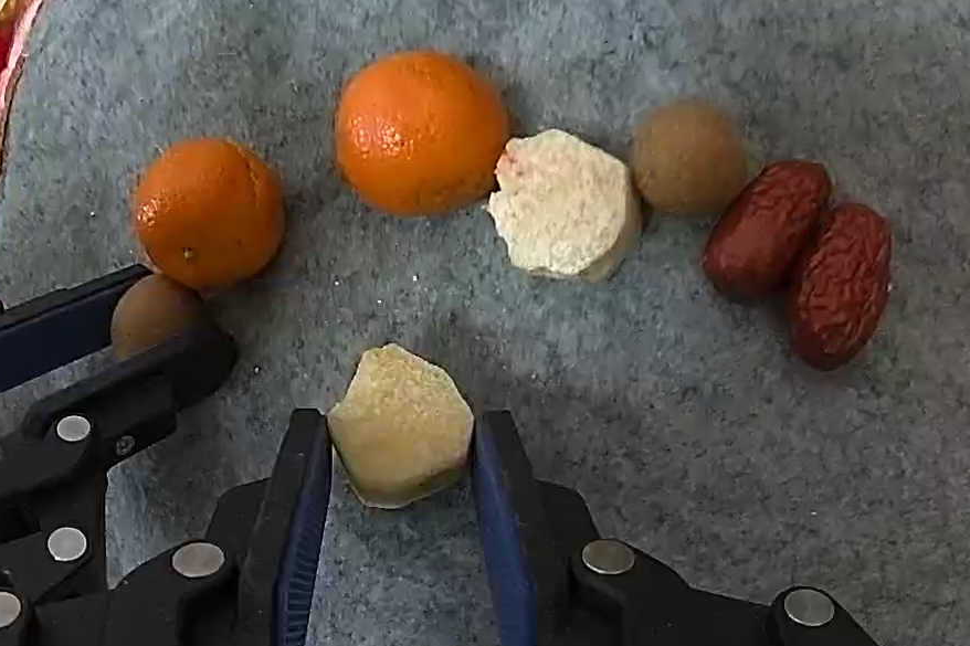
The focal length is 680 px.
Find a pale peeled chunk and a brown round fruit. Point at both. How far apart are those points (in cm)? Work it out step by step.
Pale peeled chunk: pixel (399, 425), depth ≈ 11.8 cm
Brown round fruit: pixel (687, 157), depth ≈ 10.7 cm
Difference in the image plane ≈ 6.8 cm
Depth difference = 11.8 − 10.7 = 1.1 cm
Distance = √(difference in the image plane² + depth difference²) = √(6.8² + 1.1²) = 6.9 cm
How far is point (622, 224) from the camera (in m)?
0.114
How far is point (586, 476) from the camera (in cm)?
11.9
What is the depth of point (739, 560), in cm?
9.9
